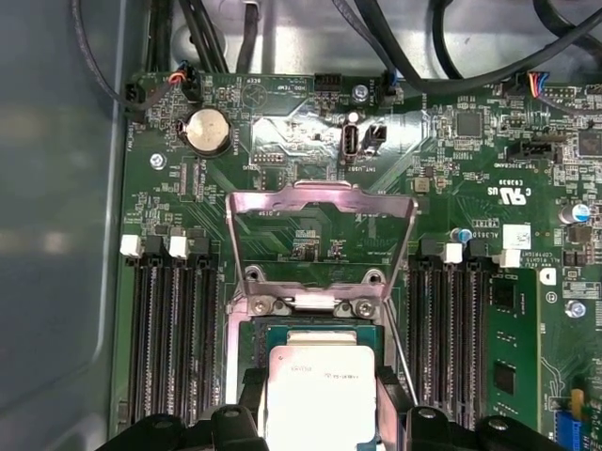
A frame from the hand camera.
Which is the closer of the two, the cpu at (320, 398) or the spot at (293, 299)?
the cpu at (320, 398)
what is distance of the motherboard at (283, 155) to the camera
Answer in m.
0.175m
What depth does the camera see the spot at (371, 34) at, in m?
0.132m
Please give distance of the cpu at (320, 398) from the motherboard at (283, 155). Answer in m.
0.106m
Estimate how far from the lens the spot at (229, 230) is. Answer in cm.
16.8cm
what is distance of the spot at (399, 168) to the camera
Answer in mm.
175mm
